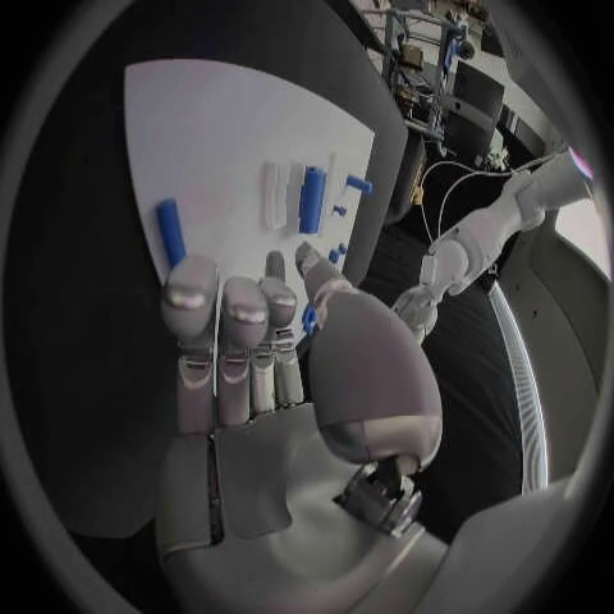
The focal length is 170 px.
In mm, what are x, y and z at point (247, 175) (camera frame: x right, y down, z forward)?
(-47, -91, 130)

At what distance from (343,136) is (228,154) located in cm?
17.7

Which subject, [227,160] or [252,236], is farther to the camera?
[252,236]

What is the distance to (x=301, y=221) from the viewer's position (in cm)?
18.9

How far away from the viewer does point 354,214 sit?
1.175 feet

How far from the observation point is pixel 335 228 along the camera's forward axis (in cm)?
30.3

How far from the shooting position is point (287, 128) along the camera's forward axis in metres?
0.132

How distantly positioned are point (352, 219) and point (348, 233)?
28mm

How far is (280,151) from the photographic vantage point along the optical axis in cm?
14.1

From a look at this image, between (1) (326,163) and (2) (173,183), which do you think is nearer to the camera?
(2) (173,183)

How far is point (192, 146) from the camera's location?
8.4 centimetres

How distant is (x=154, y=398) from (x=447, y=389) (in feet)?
4.526

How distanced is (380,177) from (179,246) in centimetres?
49.9

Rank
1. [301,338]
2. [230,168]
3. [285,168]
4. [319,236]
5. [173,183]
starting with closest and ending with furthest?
[173,183] → [230,168] → [285,168] → [319,236] → [301,338]

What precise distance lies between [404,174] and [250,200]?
1.446m

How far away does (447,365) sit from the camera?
993mm

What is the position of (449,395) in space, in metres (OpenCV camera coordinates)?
(0.966, 0.467, 0.820)

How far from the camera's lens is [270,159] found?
0.138 meters

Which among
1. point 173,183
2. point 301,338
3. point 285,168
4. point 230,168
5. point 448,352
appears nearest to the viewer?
point 173,183

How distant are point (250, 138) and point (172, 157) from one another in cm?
6.5

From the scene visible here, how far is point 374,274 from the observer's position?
149.1cm

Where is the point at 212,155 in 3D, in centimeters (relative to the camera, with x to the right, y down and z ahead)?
(-6.5, -8.9, 9.8)
